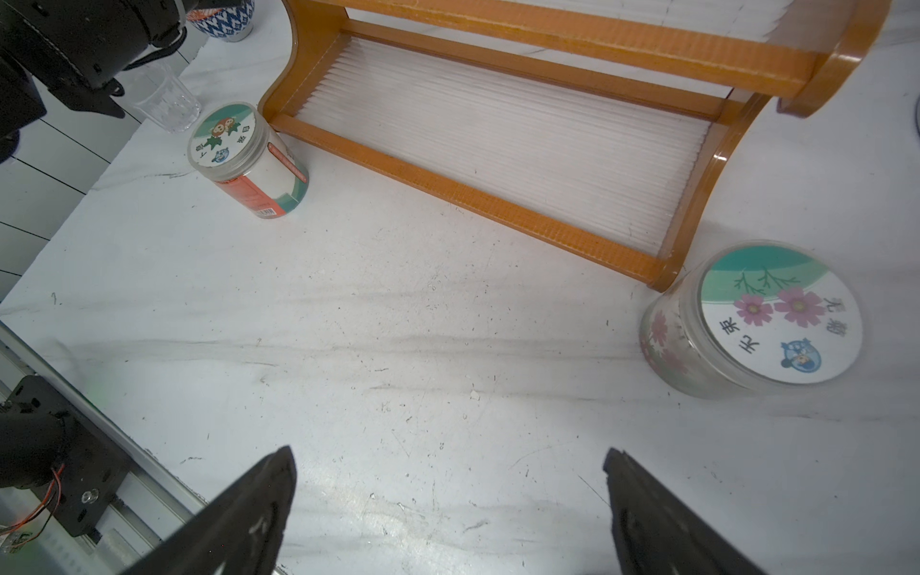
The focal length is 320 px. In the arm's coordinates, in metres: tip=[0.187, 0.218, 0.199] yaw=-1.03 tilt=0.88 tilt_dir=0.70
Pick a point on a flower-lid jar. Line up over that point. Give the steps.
Flower-lid jar: at (752, 318)
Going straight down, the gripper lands at: (491, 447)
Offset right in the image ≈ 0.155 m
Offset up in the image ≈ 0.066 m
Image right, in the arm's axes = (cos(yaw), sin(yaw)) = (cos(-1.03), sin(-1.03)) = (0.515, -0.857)
Image up, in the arm's axes = (-sin(yaw), cos(yaw)) = (0.857, 0.515)
Move = offset right × image right + offset up × image up = 0.155 × (0.515, -0.857) + 0.066 × (0.857, 0.515) = (0.136, -0.099) m
New position = tip + move = (0.187, 0.218) + (0.136, -0.099) = (0.323, 0.119) m
Length of the move = √(0.136² + (-0.099)²) = 0.168 m
Lined up already (within 0.02 m)? 0.168 ≥ 0.02, so no
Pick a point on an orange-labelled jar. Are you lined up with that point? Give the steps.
Orange-labelled jar: at (248, 159)
Going straight down, the gripper lands at: (491, 447)
Offset right in the image ≈ -0.225 m
Offset up in the image ≈ 0.245 m
Image right, in the arm's axes = (cos(yaw), sin(yaw)) = (cos(-1.03), sin(-1.03)) = (0.515, -0.857)
Image up, in the arm's axes = (-sin(yaw), cos(yaw)) = (0.857, 0.515)
Move = offset right × image right + offset up × image up = -0.225 × (0.515, -0.857) + 0.245 × (0.857, 0.515) = (0.094, 0.319) m
New position = tip + move = (0.187, 0.218) + (0.094, 0.319) = (0.281, 0.537) m
Length of the move = √(0.094² + 0.319²) = 0.333 m
Lined up (within 0.02 m)? 0.333 ≥ 0.02, so no
